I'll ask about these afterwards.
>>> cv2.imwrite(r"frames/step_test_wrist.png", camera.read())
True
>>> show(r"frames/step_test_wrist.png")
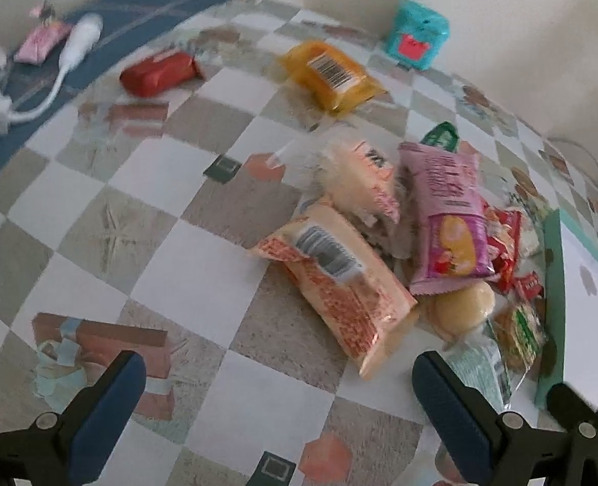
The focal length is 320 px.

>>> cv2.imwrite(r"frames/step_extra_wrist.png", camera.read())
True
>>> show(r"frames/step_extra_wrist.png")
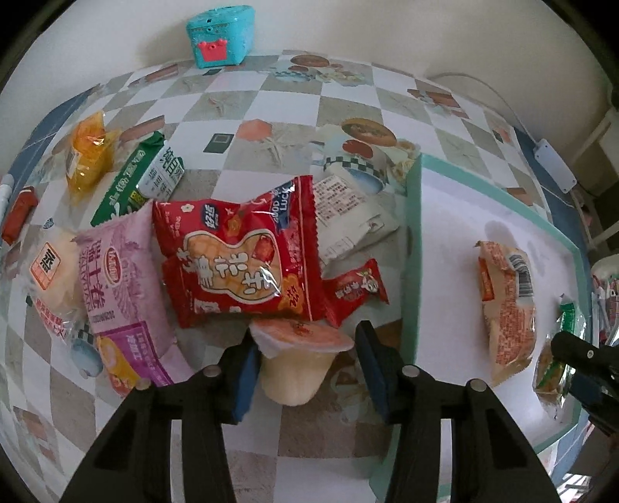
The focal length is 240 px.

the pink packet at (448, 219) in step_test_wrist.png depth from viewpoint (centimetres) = 18.3
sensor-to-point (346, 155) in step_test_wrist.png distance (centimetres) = 19.3
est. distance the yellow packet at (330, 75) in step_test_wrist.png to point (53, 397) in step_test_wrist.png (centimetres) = 31.8
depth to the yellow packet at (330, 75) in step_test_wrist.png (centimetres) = 25.3
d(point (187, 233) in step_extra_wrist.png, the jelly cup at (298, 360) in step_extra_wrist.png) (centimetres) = 7.4
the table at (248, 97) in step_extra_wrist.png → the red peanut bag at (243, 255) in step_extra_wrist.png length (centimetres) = 19.7
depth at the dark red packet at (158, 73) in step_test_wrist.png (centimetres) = 23.0
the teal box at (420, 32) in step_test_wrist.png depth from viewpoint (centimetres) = 34.4
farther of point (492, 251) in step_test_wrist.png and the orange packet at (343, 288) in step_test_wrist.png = point (492, 251) in step_test_wrist.png
